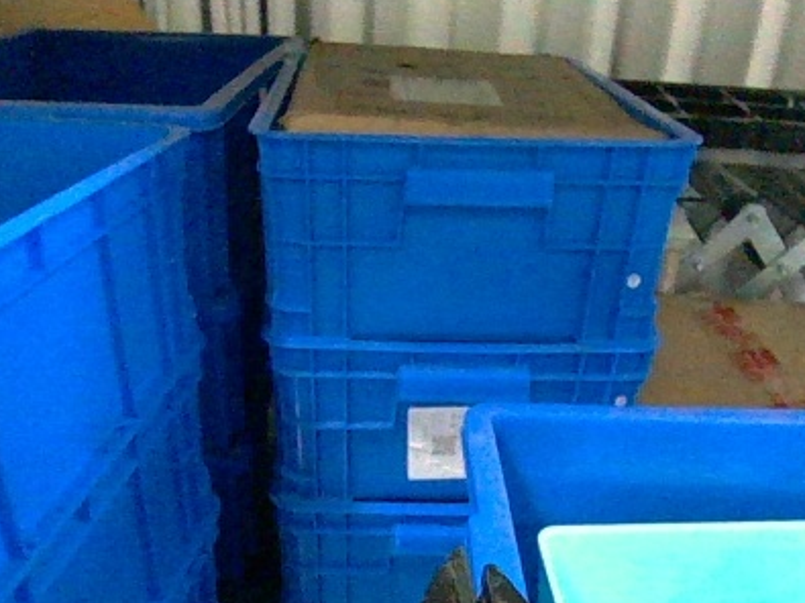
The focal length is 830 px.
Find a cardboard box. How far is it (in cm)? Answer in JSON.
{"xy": [355, 88], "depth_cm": 70.8}
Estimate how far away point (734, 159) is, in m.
1.143
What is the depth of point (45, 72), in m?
0.949
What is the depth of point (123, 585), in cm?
53.3
